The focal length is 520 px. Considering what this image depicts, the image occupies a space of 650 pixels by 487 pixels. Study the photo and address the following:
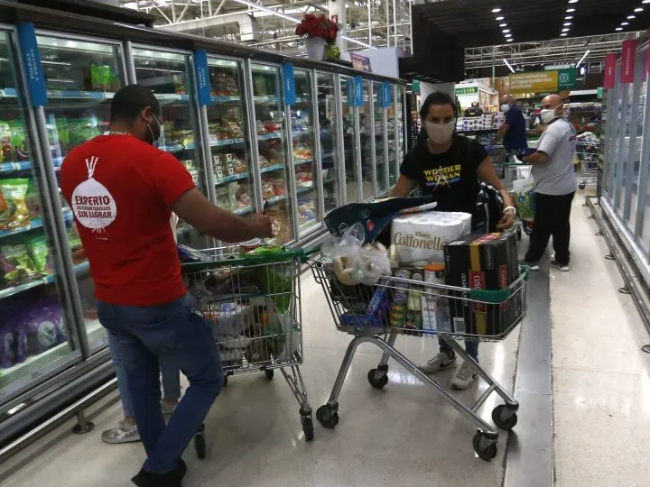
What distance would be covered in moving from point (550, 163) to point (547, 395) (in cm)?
278

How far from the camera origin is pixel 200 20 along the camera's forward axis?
13.2 m

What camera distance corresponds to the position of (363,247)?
237 centimetres

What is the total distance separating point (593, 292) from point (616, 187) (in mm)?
2786

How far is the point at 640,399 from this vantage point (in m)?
2.93

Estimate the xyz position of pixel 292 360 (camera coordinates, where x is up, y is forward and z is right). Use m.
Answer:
(-0.57, 2.50, -0.16)

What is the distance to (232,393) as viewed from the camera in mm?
3093

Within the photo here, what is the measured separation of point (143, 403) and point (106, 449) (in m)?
0.68

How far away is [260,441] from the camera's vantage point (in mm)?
2632

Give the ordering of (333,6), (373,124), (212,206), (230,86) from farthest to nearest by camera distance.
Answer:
(333,6) > (373,124) > (230,86) > (212,206)

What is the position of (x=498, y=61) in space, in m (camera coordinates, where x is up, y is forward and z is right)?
(8.87, 26.24, 8.38)

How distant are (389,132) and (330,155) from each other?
309cm

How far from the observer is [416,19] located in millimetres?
9158

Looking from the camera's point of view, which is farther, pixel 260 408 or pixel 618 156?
pixel 618 156

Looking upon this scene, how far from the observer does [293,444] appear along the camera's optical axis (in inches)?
102

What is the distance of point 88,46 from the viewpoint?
10.3 feet

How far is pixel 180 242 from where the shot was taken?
4.36 meters

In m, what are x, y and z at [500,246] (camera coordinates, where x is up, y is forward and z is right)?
(-0.01, 2.18, 0.70)

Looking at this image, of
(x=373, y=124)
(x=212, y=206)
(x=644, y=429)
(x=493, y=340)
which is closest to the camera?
(x=212, y=206)

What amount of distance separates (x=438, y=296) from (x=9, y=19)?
8.20 ft

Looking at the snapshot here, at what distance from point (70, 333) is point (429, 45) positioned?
8792 millimetres

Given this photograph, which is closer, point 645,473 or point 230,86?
point 645,473

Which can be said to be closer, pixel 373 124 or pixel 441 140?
pixel 441 140
